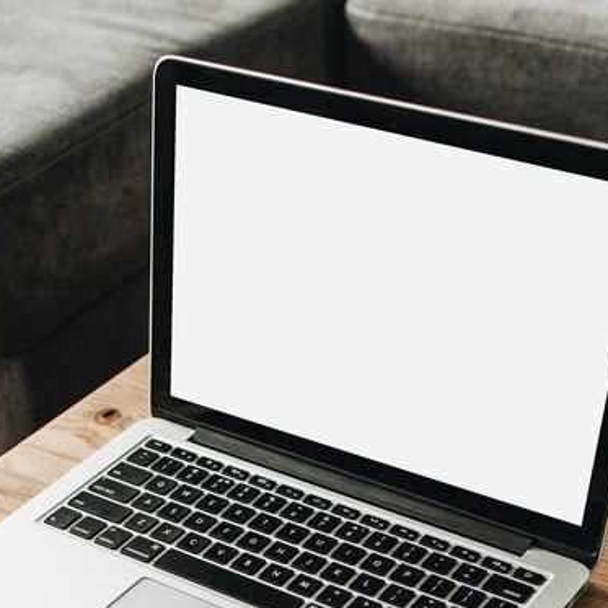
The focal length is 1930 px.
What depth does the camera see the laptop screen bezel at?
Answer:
about 36.8 inches
